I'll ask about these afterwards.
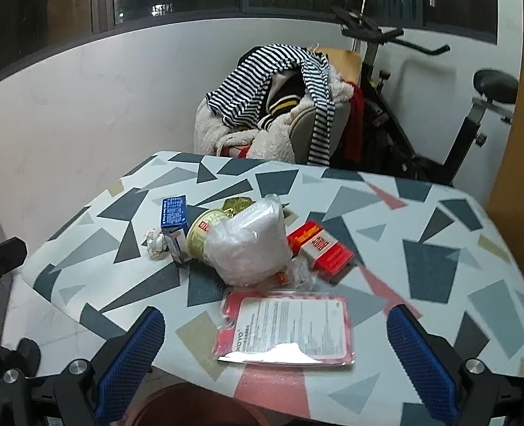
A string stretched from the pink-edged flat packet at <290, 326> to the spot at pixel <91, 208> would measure 56.2 cm.
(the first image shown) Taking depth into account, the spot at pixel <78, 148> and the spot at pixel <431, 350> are 137.9 cm apart.
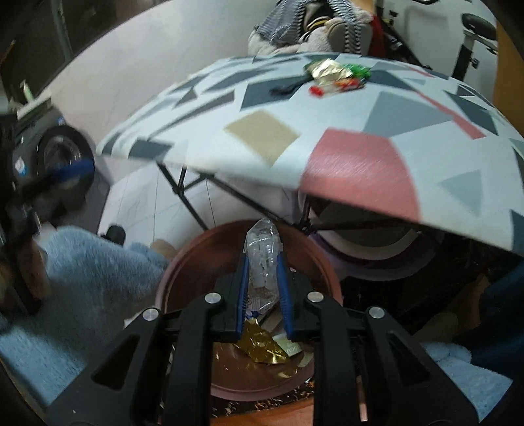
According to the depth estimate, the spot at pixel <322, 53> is 43.6 cm from the camera.
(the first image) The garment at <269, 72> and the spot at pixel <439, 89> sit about 82.8 cm from each other.
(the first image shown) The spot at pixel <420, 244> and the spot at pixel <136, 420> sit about 57.7 cm from each other.
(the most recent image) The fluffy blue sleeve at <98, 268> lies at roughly 24.5 cm from the camera.
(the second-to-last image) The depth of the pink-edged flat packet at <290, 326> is 30.4 cm.
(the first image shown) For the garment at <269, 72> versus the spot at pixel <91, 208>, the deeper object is the garment at <269, 72>.
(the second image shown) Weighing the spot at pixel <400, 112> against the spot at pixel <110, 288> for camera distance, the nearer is the spot at pixel <400, 112>.
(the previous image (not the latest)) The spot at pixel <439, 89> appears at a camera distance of 103.7 cm.
